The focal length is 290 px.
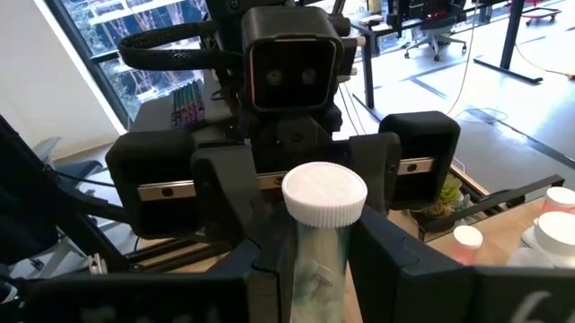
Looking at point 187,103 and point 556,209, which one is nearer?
point 556,209

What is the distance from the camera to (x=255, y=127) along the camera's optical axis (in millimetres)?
156

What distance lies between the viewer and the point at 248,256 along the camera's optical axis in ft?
0.212

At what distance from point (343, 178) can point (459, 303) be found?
5.4 centimetres

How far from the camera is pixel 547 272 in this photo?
36 millimetres

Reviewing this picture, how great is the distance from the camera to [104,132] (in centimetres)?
303.0

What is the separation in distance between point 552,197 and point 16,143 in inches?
26.83

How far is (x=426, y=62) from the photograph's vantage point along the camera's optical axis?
3.262 m

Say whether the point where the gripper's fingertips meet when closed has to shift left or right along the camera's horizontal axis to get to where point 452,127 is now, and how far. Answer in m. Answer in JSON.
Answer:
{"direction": "right", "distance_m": 0.076}

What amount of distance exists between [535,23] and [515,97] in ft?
5.936

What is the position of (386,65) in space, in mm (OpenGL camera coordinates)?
(1104, 1138, -3416)

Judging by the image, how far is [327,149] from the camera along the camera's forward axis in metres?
0.150

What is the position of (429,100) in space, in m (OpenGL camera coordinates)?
(1.241, 0.558, -2.626)

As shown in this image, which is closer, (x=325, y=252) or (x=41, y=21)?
(x=325, y=252)

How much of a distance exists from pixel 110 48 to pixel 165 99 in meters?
2.288

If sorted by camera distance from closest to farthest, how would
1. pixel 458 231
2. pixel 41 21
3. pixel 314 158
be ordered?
pixel 314 158 < pixel 458 231 < pixel 41 21

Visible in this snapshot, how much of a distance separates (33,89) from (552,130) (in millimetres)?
4244

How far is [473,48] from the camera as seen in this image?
323.5 centimetres

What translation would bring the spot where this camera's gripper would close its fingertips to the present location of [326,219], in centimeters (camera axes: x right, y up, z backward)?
(-0.1, 0.2, 2.7)

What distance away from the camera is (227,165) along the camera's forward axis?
0.446 feet

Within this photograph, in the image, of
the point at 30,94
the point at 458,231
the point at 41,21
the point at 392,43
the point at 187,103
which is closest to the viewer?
the point at 458,231

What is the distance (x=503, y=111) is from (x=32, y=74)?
13.216ft

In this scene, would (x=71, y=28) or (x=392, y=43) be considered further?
(x=392, y=43)

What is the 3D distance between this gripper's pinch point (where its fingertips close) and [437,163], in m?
0.080

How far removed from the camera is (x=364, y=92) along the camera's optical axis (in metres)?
2.924

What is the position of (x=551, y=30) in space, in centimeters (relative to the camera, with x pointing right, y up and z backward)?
(290.4, 148.2, -324.6)

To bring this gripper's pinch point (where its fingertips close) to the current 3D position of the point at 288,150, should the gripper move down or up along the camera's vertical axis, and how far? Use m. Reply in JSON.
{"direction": "up", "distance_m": 0.024}
